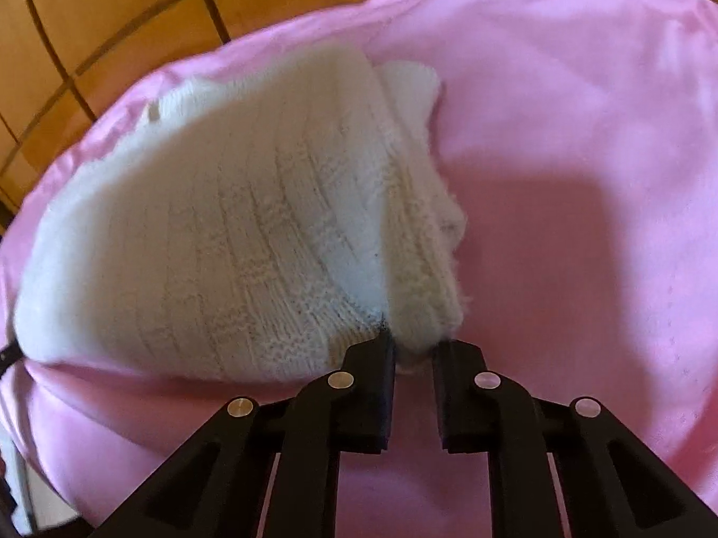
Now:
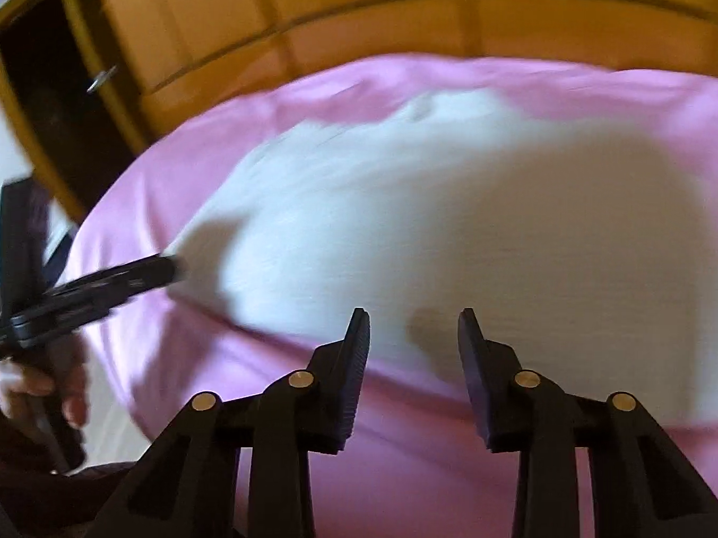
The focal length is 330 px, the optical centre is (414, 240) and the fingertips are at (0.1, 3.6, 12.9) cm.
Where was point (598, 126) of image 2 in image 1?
[289, 62]
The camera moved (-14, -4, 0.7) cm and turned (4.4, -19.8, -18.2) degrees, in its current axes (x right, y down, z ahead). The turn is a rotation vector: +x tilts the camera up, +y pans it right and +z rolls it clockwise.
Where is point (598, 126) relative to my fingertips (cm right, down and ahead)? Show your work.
In image 1: (289, 62)
Lens distortion: too large to triangulate
Depth ≈ 25.3 cm
Right of the camera ≈ 16.8 cm
Down from the camera ≈ -10.4 cm
Offset = (right, down, depth) − fingertips = (16.8, -10.4, 25.3) − (0.1, 3.6, 12.9) = (16.7, -14.0, 12.4) cm
Between the fingers? no
